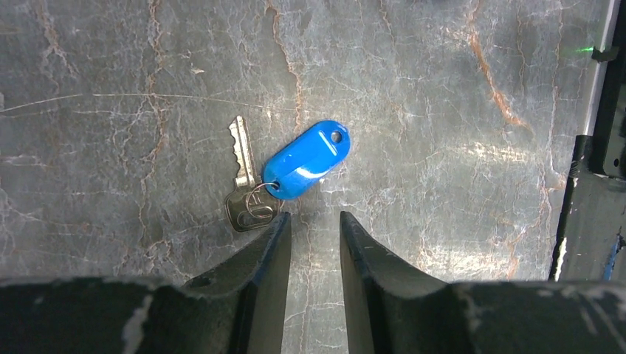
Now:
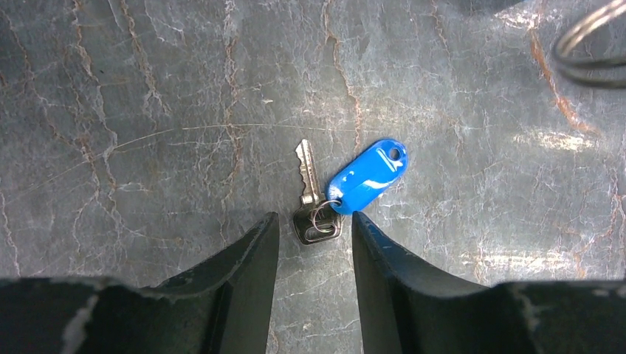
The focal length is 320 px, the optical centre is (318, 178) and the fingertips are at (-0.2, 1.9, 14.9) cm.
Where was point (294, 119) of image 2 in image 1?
[228, 93]
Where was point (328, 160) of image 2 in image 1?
[266, 140]
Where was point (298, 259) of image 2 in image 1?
[231, 248]
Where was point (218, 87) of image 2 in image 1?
[139, 50]
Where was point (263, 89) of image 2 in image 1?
[193, 57]
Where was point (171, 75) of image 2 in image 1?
[79, 31]
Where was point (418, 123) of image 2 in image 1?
[361, 106]
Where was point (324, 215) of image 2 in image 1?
[260, 199]
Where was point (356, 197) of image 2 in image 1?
[296, 181]
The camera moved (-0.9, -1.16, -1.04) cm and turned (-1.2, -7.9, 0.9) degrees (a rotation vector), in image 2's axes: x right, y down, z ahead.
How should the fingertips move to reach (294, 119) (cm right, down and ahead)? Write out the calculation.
Match in image 1: (228, 93)
Lens distortion: small
Corrected for the turn = (228, 93) rotated by (1.2, 7.9, -0.9) degrees = (272, 89)
Parallax in y = 89 − 119 = -30 px
Pixels from centre = 89 − 178 = -89 px
Depth = (focal length × move down − pixels from centre × move ahead) / parallax = (320 × (-1.16) − (-89) × (-1.04)) / (-30) = (-371.2 − 92.56) / (-30) = -463.76 / (-30) = 15.5 cm
Right of the camera = (x − centre x) × depth / focal length = (294 − 318) × 15.5 / 320 = -1.2 cm
Down from the camera = (y − centre y) × depth / focal length = (119 − 178) × 15.5 / 320 = -2.9 cm
Offset = (right, down, depth) − fingertips = (-1.2, -2.9, 15.5) − (-0.2, 1.9, 14.9) = (-1.0, -4.8, 0.6) cm
Would closing now pinch that exact spot? no
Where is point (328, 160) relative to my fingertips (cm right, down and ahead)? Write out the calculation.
Match in image 1: (266, 140)
Lens distortion: small
Corrected for the turn = (266, 140) rotated by (1.2, 7.9, -0.9) degrees = (310, 134)
Parallax in y = 134 − 160 = -26 px
Pixels from centre = 134 − 178 = -44 px
Depth = (focal length × move down − pixels from centre × move ahead) / parallax = (320 × (-1.16) − (-44) × (-1.04)) / (-26) = (-371.2 − 45.76) / (-26) = -416.96 / (-26) = 16.0 cm
Right of the camera = (x − centre x) × depth / focal length = (328 − 318) × 16.0 / 320 = 0.5 cm
Down from the camera = (y − centre y) × depth / focal length = (160 − 178) × 16.0 / 320 = -0.9 cm
Offset = (right, down, depth) − fingertips = (0.5, -0.9, 16.0) − (-0.2, 1.9, 14.9) = (0.7, -2.8, 1.1) cm
Would closing now pinch that exact spot? no
